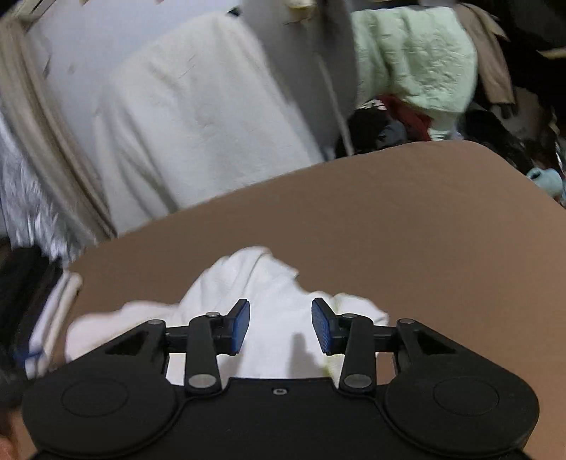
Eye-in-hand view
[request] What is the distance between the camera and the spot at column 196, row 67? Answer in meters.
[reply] 0.682 meters
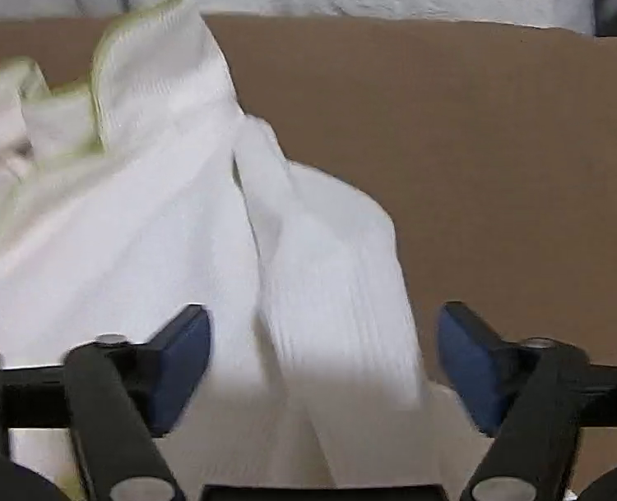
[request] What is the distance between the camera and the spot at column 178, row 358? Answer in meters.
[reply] 0.112 meters
